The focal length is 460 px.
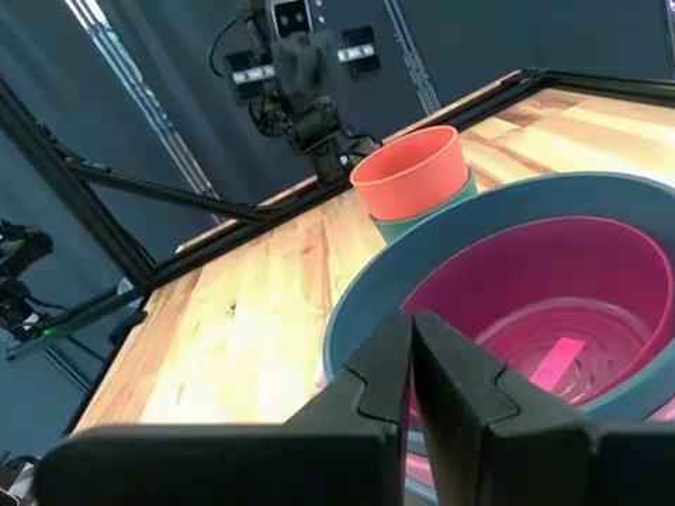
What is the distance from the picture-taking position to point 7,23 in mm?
1258

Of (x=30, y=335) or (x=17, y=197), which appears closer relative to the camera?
(x=30, y=335)

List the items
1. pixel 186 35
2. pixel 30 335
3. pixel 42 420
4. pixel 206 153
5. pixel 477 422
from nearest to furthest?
pixel 477 422
pixel 30 335
pixel 186 35
pixel 206 153
pixel 42 420

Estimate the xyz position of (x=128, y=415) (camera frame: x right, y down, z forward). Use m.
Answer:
(-0.211, 0.165, 0.480)

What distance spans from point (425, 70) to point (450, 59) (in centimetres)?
8.4

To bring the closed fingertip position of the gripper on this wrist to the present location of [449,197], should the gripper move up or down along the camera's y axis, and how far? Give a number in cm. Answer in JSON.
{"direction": "up", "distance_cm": 5.4}

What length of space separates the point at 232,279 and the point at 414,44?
100.8 centimetres

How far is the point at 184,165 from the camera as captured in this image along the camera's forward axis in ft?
4.659

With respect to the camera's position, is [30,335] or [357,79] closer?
[357,79]

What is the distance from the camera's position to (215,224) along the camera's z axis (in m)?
1.078

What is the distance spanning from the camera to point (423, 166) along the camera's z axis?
0.907 feet

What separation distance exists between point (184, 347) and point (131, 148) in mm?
1034

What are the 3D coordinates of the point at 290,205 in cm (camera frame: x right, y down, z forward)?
(-7.7, -7.9, 77.9)

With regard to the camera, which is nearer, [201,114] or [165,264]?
[165,264]

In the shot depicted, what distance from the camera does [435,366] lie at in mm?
79

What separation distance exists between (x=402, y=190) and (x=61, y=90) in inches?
54.33

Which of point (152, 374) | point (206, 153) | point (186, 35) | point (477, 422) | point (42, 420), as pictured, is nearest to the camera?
point (477, 422)

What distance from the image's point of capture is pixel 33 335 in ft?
2.625

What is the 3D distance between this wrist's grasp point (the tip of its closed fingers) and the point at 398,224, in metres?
0.196

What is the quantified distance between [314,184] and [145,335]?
0.353m

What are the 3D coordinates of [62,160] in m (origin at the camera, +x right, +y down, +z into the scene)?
(-0.396, -0.133, 0.690)

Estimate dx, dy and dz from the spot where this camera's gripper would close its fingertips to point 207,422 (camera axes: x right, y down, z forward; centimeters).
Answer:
(-12.9, 12.6, 29.1)

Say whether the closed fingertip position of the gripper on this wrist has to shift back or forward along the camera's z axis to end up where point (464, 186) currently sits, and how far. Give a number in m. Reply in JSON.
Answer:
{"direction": "forward", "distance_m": 0.186}

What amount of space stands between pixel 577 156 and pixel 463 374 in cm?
47.8

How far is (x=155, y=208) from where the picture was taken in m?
1.057

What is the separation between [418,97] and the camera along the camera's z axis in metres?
1.394

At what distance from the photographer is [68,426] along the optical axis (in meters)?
0.533
